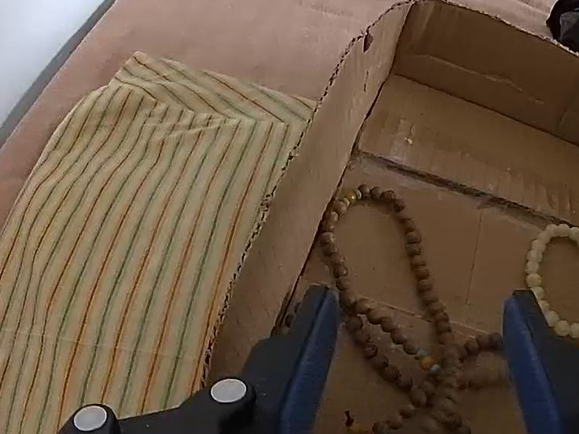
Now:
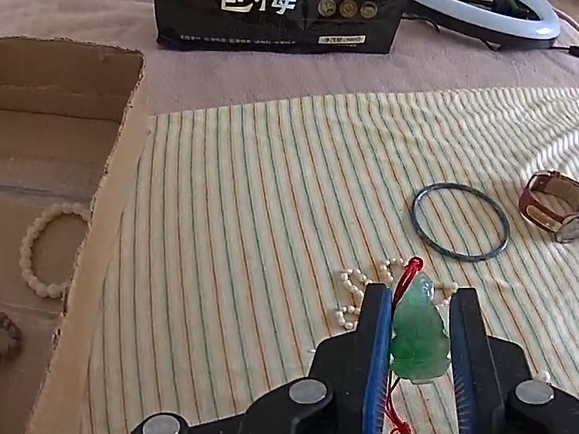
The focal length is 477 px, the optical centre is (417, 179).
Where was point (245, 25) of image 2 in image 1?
out of view
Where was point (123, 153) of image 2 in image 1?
out of view
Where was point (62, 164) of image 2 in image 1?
[531, 177]
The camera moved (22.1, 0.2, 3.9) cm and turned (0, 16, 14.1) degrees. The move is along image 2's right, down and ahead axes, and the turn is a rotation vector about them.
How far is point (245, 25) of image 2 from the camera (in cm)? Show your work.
In image 1: out of view, so can't triangulate
Depth by eye ≈ 39.2 cm
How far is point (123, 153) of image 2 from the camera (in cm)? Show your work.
In image 1: out of view, so can't triangulate
Depth by eye ≈ 22.4 cm
